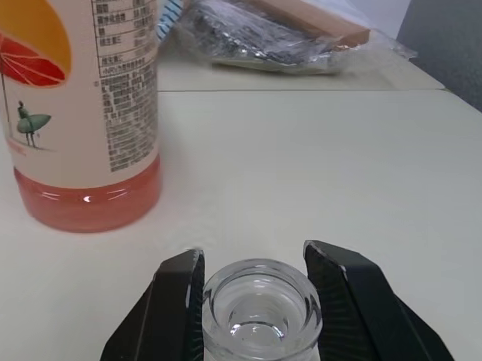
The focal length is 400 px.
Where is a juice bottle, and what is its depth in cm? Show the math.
Position in the image: (82, 105)
Opposite edges: (0, 114), (157, 110)
Span in pixels = sqrt((157 - 0)**2 + (114 - 110)**2) = 157 px
Actual span ~ 5.6 cm
Distance from the camera = focal length * actual span / span in pixels = 400 * 5.6 / 157 = 14.3 cm
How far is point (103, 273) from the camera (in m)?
0.147
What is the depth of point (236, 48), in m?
0.288
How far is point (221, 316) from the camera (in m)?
0.092
